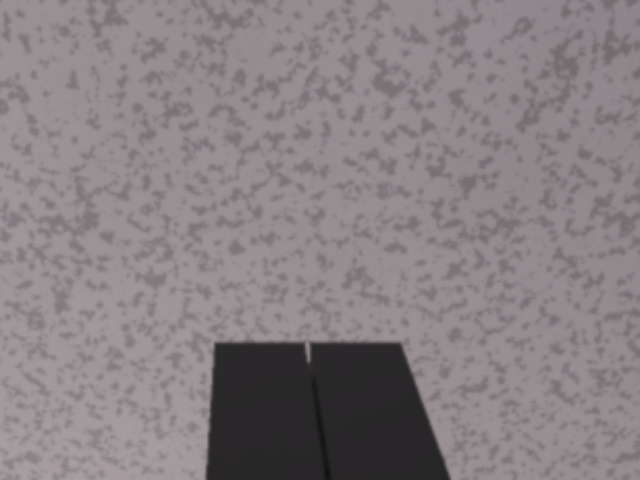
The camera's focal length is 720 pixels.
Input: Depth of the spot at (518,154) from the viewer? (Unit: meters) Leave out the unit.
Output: 0.21
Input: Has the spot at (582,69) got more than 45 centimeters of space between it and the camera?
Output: no
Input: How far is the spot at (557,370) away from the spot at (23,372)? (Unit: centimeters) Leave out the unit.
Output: 17
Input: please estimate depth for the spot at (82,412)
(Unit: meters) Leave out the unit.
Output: 0.24
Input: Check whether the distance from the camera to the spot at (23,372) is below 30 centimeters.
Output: yes
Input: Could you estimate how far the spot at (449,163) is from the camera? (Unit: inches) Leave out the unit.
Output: 8
